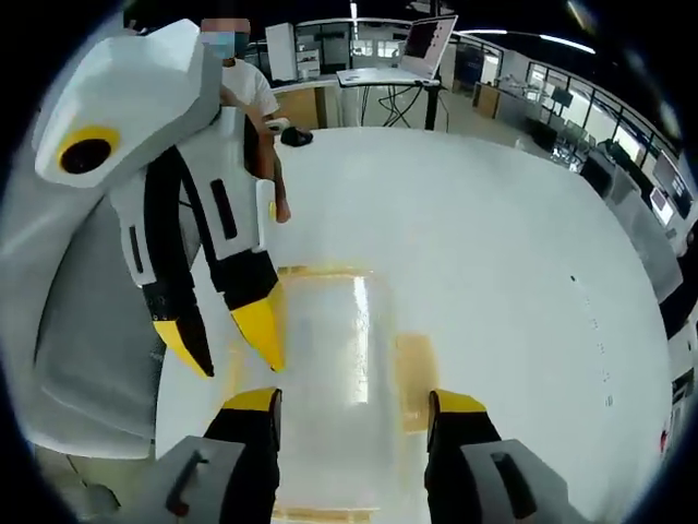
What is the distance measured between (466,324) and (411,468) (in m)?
0.153

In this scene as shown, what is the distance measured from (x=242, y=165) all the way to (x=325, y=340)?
0.175 meters

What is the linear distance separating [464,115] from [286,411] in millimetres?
4368

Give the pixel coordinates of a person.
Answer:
[240,87]

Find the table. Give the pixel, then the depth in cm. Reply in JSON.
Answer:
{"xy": [491, 251], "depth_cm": 26.7}

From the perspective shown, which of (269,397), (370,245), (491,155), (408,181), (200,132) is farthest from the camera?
(491,155)

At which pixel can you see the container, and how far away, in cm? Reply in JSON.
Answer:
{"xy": [327, 349], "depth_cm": 21.1}

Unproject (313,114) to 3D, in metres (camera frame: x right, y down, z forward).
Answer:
(-0.318, -1.430, 1.619)

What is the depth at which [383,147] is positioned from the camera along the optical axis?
0.435 metres

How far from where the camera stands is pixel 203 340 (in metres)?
0.127

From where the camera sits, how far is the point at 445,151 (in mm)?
433

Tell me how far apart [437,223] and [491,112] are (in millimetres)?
4743

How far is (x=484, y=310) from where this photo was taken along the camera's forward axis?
222 millimetres

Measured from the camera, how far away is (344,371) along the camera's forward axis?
0.199 m

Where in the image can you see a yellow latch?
[414, 393]

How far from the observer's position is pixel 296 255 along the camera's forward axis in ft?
0.902

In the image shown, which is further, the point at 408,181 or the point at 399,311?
the point at 408,181

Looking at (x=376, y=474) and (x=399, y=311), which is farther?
(x=399, y=311)

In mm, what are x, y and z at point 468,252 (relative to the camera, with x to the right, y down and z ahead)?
(153, -32, 267)

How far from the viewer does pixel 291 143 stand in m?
0.465

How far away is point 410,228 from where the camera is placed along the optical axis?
0.962ft
